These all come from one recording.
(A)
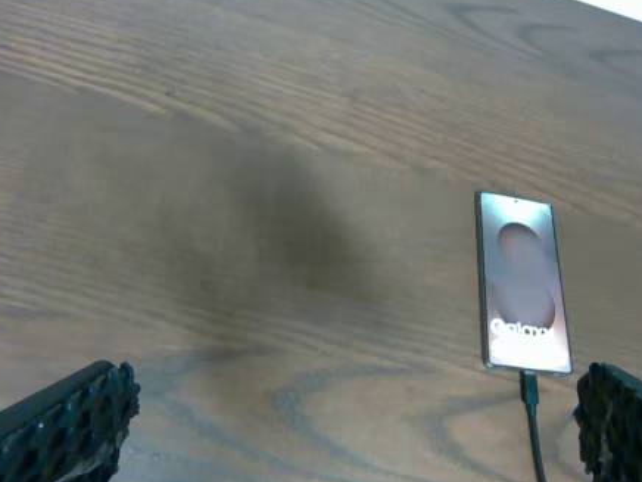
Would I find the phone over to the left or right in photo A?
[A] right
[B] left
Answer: A
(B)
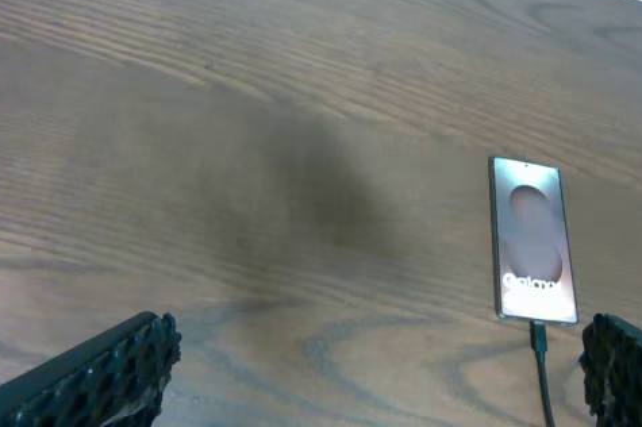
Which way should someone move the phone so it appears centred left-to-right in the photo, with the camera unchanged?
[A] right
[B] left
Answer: B
